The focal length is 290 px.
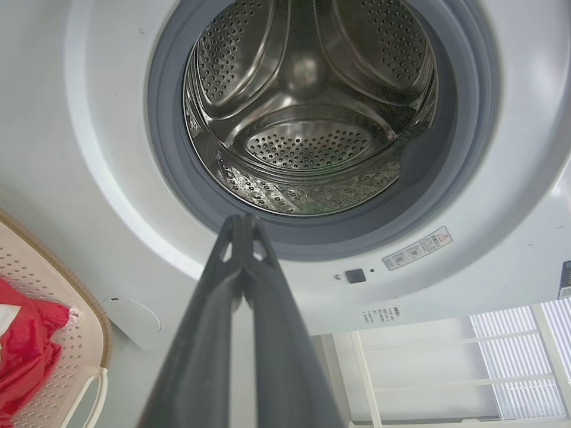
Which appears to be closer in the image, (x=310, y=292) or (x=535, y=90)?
(x=535, y=90)

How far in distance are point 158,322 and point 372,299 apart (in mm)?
361

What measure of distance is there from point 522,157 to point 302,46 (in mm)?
449

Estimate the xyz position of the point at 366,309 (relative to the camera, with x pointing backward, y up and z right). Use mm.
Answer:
(-429, -133, 111)

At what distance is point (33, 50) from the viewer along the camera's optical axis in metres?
0.254

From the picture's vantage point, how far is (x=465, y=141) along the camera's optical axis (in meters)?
0.301

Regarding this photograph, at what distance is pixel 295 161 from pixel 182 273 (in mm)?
448

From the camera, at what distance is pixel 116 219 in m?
0.370

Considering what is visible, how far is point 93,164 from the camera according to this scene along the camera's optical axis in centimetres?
33.0

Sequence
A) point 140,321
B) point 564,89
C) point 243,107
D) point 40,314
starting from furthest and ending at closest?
1. point 243,107
2. point 140,321
3. point 40,314
4. point 564,89

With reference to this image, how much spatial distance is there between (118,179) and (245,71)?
15.86 inches

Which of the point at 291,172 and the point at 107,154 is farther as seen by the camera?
the point at 291,172

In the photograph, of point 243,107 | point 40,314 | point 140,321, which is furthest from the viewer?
point 243,107

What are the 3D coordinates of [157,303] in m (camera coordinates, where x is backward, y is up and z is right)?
(-0.472, -0.150, -0.213)

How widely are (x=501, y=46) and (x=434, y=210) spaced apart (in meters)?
0.168

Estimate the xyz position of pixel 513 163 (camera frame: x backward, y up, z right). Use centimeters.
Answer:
(-31.1, 5.0, 22.3)

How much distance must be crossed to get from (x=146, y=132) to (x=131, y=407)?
1.774ft

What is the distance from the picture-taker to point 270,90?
2.134ft

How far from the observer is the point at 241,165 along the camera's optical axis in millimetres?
745

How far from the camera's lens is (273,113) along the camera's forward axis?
684 millimetres

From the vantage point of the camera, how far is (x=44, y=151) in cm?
31.9

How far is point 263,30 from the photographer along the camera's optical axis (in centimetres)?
58.0

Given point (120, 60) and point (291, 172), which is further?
point (291, 172)
